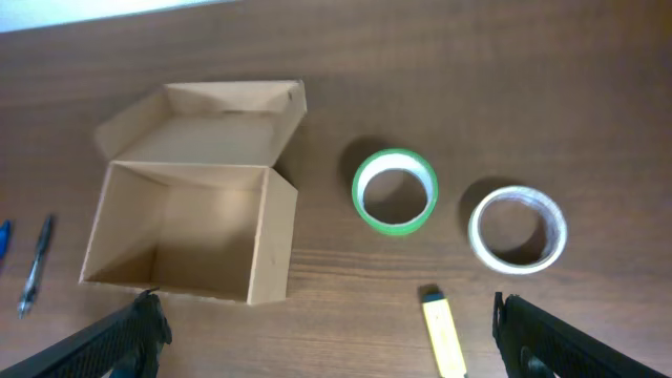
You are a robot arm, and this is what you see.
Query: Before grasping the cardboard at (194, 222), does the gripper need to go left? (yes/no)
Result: yes
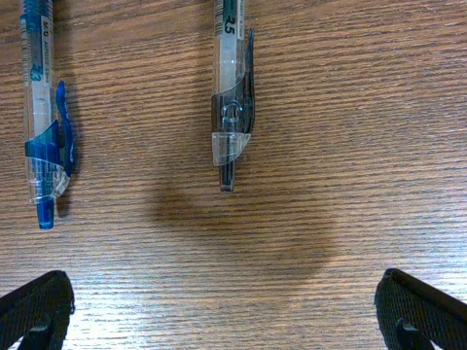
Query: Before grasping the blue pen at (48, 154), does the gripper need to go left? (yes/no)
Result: yes
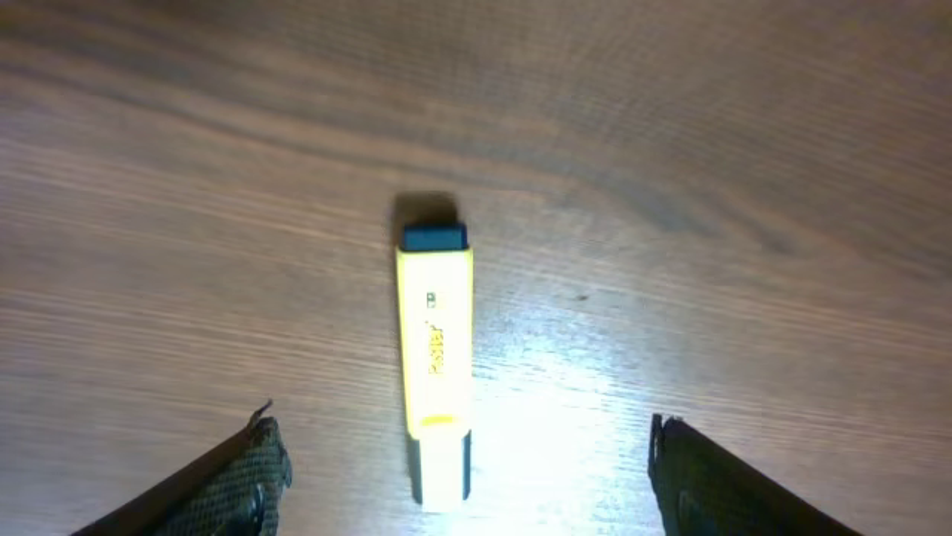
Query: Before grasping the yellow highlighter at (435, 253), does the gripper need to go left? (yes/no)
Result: yes
